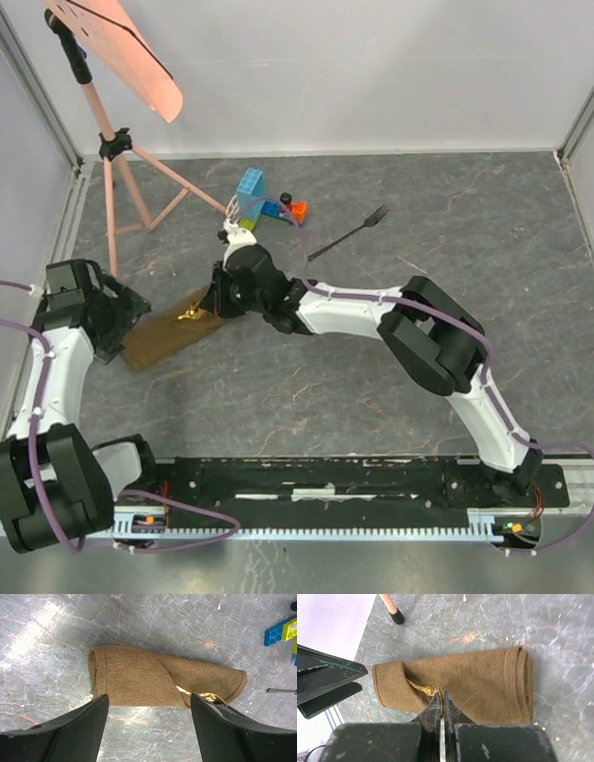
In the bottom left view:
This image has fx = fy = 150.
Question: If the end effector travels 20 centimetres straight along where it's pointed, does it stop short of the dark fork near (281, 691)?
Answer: nope

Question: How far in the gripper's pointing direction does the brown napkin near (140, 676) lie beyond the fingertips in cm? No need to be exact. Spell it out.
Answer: four centimetres

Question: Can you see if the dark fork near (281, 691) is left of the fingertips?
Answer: nope

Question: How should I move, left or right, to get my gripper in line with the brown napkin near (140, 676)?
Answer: left

